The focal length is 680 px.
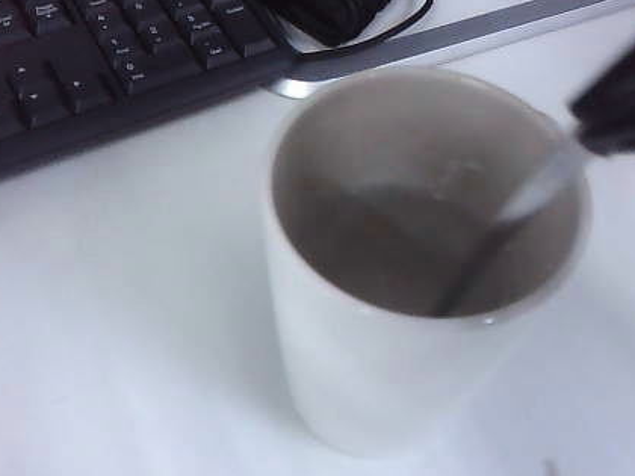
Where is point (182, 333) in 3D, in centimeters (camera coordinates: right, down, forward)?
(-5.5, 3.9, 28.4)

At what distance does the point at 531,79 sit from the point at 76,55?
9.26 inches

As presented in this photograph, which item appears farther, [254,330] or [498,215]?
[254,330]

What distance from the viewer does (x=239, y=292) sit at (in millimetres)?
295

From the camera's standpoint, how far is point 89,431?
260mm

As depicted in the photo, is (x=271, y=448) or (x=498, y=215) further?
(x=271, y=448)

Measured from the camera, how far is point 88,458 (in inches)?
10.02

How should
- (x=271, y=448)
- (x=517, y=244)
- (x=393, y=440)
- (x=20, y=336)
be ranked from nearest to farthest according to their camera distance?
(x=517, y=244), (x=393, y=440), (x=271, y=448), (x=20, y=336)

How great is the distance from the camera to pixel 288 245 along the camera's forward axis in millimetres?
161

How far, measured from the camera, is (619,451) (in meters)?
0.26

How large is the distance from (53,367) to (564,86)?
0.29 meters

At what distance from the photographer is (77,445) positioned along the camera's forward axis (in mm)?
257

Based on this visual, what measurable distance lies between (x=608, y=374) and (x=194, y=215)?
0.19m

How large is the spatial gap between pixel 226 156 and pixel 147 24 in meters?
0.08

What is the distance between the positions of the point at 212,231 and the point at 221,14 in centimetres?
11.6

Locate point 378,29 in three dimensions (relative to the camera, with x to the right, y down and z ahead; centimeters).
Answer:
(3.5, -11.7, 38.8)

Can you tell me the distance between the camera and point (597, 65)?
38.4cm

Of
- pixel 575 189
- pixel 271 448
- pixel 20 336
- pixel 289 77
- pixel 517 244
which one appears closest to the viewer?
pixel 575 189

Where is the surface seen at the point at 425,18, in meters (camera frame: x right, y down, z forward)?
(0.062, -0.126, 0.397)

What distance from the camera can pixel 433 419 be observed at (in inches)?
8.81

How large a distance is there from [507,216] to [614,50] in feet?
0.78

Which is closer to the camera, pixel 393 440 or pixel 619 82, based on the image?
pixel 619 82

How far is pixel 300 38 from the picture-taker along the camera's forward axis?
14.97 inches
